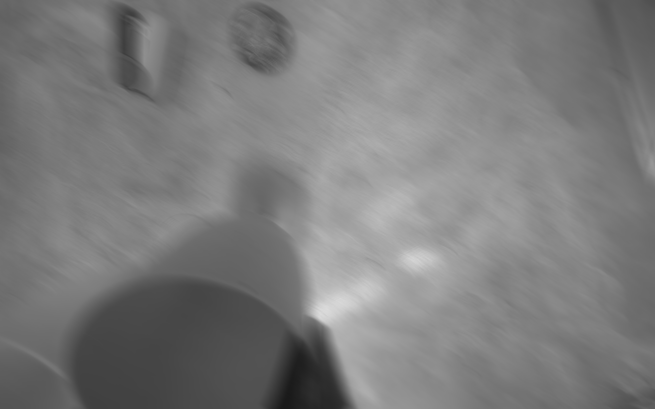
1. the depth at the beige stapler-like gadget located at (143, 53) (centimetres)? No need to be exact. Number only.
20
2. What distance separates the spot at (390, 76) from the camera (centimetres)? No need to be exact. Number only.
22
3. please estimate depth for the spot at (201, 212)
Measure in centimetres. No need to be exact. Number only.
25
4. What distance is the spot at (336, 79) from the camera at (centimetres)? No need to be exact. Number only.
22
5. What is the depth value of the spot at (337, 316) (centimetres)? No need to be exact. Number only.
27
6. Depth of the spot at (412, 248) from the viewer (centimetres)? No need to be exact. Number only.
25
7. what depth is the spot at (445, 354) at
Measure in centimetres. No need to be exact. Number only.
28
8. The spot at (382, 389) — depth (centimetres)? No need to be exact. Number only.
29
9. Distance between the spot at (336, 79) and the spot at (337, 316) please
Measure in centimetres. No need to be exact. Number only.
24
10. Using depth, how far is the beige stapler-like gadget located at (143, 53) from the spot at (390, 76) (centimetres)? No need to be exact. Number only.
22
